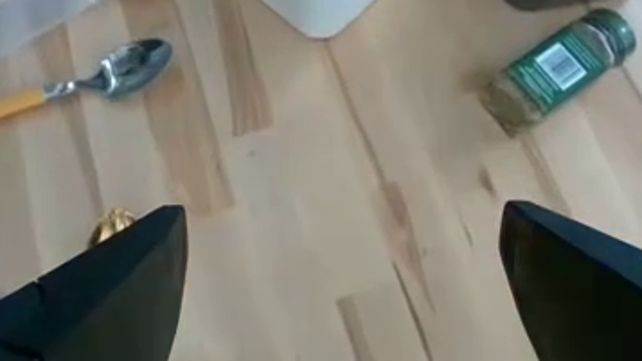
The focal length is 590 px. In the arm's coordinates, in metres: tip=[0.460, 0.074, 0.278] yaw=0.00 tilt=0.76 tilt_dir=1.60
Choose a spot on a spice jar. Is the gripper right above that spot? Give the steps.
Spice jar: pixel (590, 44)
Where the gripper would land: (333, 337)
Gap right in the picture: about 0.182 m
Gap up in the picture: about 0.191 m
Picture right, in the arm's axes = (cos(yaw), sin(yaw)) = (cos(0.00), sin(0.00)) = (1.000, 0.000)
Picture up, in the arm's axes = (-sin(yaw), cos(yaw)) = (0.000, 1.000)
Move = gap right * picture right + gap up * picture up = 0.182 * (1.000, 0.000) + 0.191 * (0.000, 1.000) = (0.182, 0.191) m
Target = tip + move = (0.460, 0.074) + (0.182, 0.191) = (0.642, 0.265) m
Distance to move = sqrt(0.182^2 + 0.191^2) = 0.264 m
Lined up (within 0.02 m)? 0.264 >= 0.02, so no
